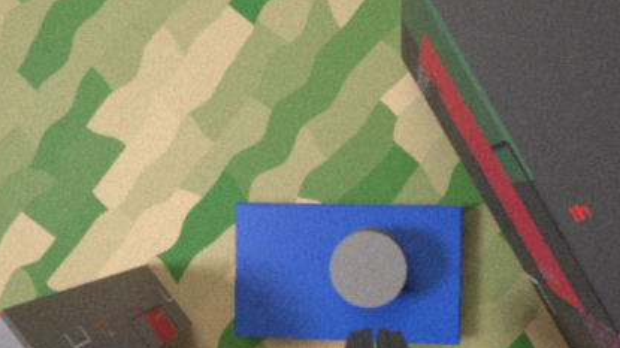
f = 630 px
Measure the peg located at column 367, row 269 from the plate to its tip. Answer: about 0.018 m
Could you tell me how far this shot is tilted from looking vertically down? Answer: about 8 deg
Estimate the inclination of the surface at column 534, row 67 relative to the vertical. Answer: about 90 deg
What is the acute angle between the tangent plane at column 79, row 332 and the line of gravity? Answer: about 0 deg
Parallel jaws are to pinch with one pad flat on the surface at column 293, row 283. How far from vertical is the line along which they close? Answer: about 0 deg
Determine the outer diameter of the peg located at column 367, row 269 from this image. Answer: about 0.020 m
